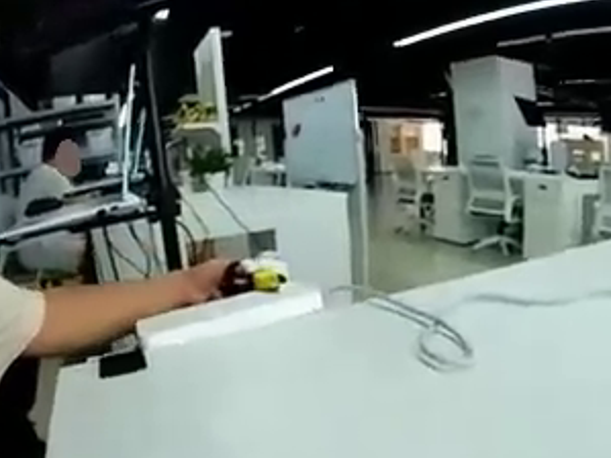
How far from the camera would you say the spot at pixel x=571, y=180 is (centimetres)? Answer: approximately 304 cm
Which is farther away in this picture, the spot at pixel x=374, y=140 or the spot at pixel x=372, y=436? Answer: the spot at pixel x=374, y=140
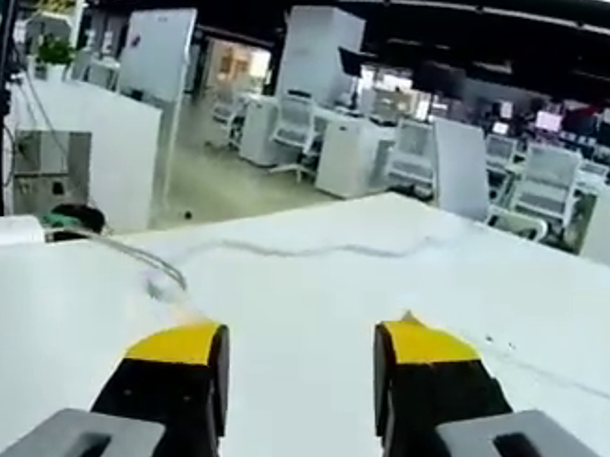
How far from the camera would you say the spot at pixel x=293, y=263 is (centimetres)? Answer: approximately 60 cm
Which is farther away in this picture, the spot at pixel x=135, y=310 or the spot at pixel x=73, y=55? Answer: the spot at pixel x=73, y=55
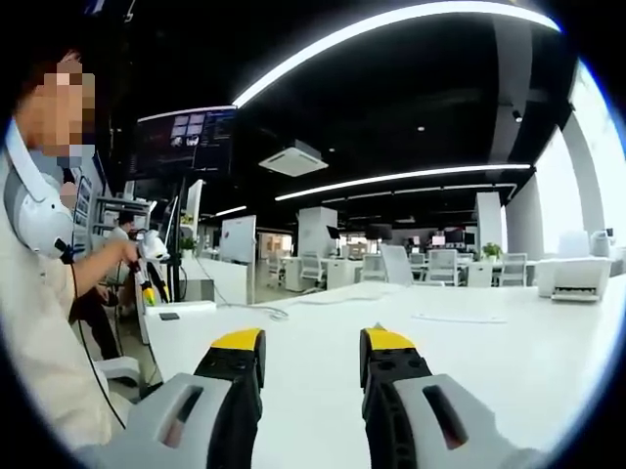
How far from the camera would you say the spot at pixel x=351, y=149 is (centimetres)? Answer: approximately 334 cm
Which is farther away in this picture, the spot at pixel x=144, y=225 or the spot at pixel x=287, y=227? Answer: the spot at pixel x=287, y=227
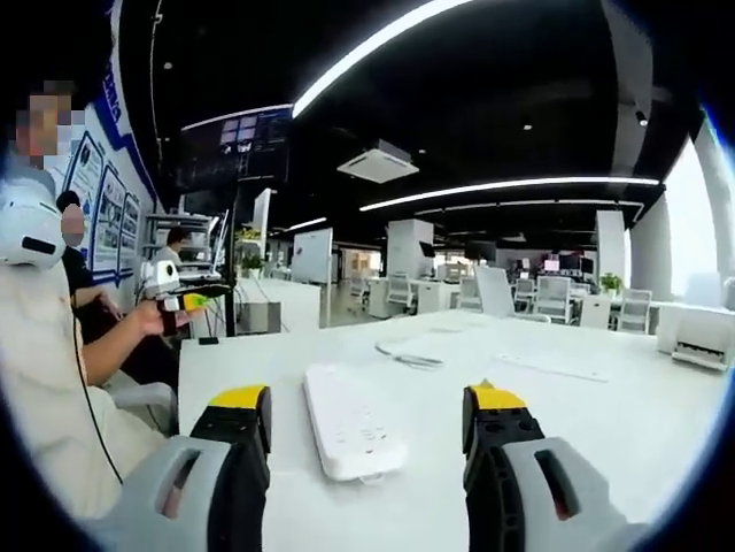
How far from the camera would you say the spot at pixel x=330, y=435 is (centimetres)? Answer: approximately 18 cm
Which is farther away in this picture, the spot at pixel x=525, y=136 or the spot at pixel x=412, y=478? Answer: the spot at pixel x=525, y=136
